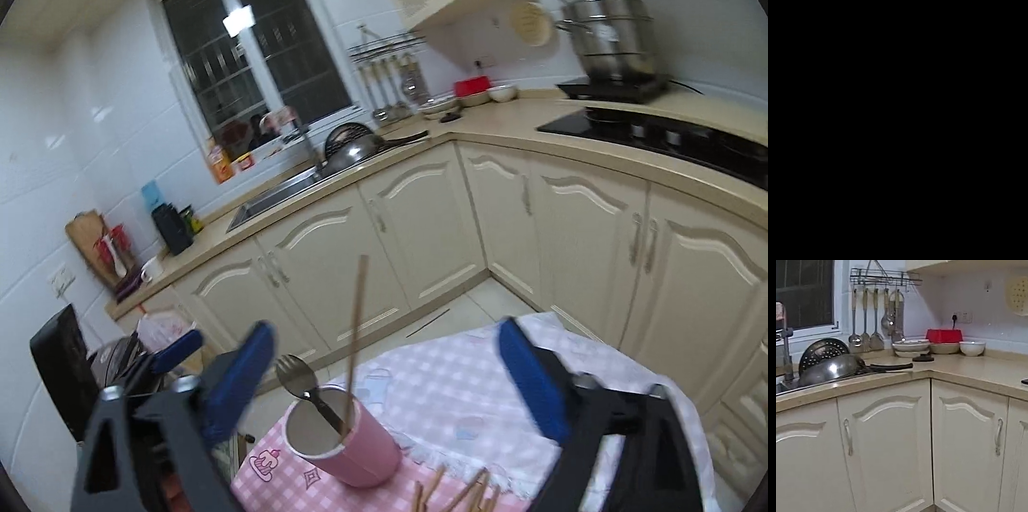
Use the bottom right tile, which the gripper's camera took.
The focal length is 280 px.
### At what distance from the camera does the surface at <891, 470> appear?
1.17 metres.

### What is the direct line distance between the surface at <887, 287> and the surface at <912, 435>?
0.92 metres.

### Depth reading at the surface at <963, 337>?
1.78 metres.

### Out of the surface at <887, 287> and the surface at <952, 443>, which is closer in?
The surface at <952, 443>.

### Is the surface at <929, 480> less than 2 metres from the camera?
Yes.

